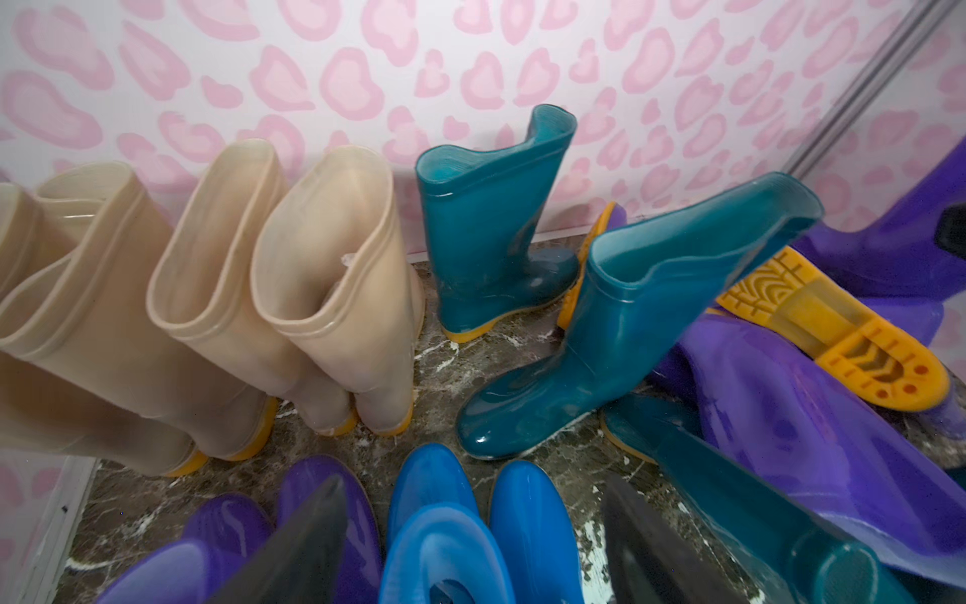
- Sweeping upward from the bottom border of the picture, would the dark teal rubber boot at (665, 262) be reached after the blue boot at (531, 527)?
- yes
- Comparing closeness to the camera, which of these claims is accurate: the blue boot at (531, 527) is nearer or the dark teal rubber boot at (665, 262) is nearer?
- the dark teal rubber boot is nearer
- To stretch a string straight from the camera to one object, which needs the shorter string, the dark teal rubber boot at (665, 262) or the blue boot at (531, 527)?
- the dark teal rubber boot
